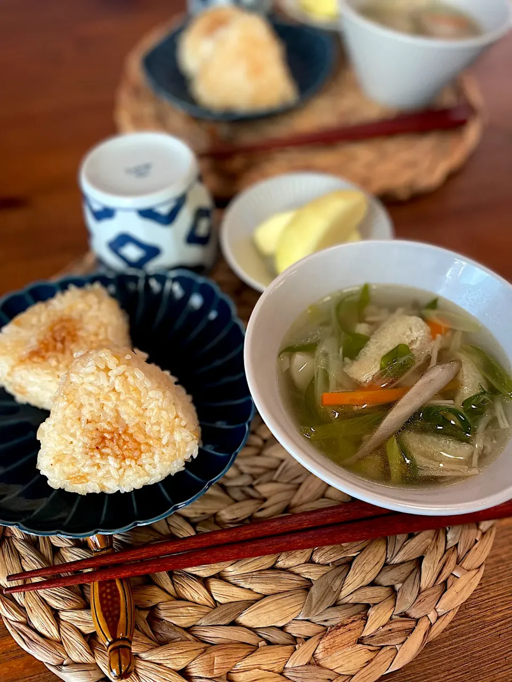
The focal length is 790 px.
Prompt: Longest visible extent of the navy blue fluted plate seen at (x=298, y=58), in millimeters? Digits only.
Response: 144

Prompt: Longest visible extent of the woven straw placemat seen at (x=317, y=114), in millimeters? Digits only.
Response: 266

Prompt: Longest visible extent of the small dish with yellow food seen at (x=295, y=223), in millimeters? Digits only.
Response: 103

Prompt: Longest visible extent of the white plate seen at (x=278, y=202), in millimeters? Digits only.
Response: 102

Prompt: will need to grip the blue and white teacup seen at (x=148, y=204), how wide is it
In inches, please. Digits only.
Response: 3.1

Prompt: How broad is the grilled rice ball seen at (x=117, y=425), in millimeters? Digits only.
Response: 81

